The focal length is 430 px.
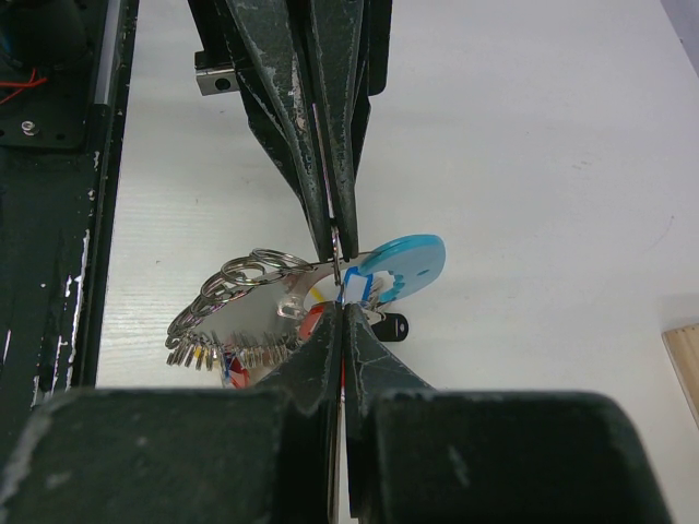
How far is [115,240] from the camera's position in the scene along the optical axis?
0.313 metres

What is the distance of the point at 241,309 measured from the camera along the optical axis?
171mm

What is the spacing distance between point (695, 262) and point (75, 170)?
58.5 centimetres

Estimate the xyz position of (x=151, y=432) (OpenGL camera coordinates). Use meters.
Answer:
(-0.015, -0.013, -0.032)

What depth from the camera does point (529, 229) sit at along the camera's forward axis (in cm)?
40.6

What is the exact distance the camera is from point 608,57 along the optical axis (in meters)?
0.543

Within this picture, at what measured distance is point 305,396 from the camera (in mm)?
72

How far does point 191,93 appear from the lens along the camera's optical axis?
14.83 inches

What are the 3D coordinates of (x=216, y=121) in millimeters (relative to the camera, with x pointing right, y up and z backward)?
(-116, 124, -371)

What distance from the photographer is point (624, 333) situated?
386 millimetres

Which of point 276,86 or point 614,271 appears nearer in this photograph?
point 276,86

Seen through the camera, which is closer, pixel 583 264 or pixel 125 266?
pixel 125 266

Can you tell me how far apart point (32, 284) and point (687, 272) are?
0.580 meters

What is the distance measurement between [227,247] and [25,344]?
144 millimetres

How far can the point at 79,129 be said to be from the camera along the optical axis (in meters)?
0.328

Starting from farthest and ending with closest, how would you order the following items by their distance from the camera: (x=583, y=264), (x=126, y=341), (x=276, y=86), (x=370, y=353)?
(x=583, y=264)
(x=126, y=341)
(x=276, y=86)
(x=370, y=353)

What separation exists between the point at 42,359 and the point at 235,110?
24.6 centimetres

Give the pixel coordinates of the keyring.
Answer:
[399,262]
